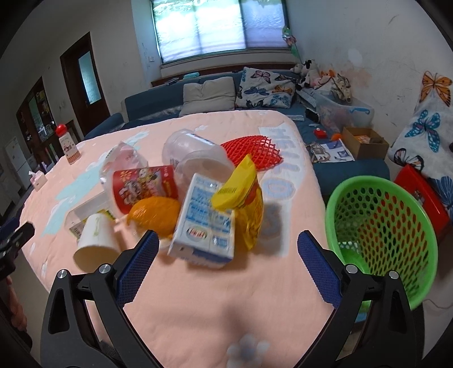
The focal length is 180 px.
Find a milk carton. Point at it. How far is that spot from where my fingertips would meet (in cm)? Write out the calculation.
Where the fingertips would meet: at (229, 230), depth ~ 12.9 cm
Milk carton: at (202, 226), depth ~ 17.8 cm
Ahead = object depth - fingertip depth = 17.8 - 12.9 = 4.9 cm
Right of the fingertips ~ -2.8 cm
Down from the fingertips ~ 1.0 cm
Total distance = sqrt(ahead**2 + right**2 + down**2) = sqrt(4.9**2 + (-2.8)**2 + 1.0**2) = 5.7 cm
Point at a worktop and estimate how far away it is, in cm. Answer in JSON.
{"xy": [198, 306], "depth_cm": 15.5}
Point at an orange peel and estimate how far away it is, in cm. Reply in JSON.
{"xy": [154, 216], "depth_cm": 20.3}
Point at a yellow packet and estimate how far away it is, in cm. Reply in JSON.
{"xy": [241, 198], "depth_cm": 17.2}
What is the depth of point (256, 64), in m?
1.86
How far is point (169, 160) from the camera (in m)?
0.30
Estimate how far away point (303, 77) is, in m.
1.50
